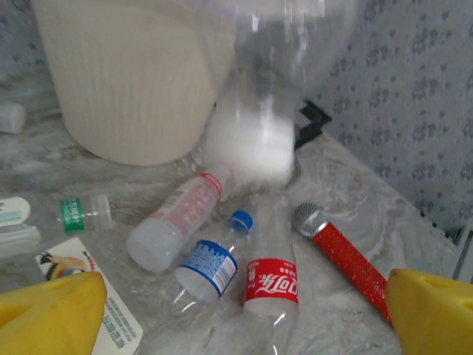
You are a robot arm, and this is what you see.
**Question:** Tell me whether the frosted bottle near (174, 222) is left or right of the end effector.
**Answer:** Left.

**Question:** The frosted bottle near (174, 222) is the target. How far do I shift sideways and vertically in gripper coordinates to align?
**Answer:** Left 7.7 cm; down 11.2 cm.

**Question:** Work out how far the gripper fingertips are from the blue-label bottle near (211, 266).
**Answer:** 22.3 cm.

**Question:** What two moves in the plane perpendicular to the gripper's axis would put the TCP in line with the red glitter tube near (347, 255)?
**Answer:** Right 14.6 cm; down 19.9 cm.

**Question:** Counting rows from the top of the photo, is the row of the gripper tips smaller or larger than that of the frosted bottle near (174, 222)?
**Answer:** Larger.

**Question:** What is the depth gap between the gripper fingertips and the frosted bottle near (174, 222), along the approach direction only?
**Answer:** 20.0 cm.

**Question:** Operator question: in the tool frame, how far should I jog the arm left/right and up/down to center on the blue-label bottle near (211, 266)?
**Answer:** Left 3.4 cm; down 14.4 cm.

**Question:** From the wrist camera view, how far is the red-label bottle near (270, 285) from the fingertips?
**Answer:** 23.8 cm.

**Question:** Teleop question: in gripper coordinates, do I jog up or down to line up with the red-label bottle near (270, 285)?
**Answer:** Down.

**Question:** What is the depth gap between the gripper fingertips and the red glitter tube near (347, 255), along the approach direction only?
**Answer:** 25.0 cm.

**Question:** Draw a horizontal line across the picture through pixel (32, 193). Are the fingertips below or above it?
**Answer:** Below.

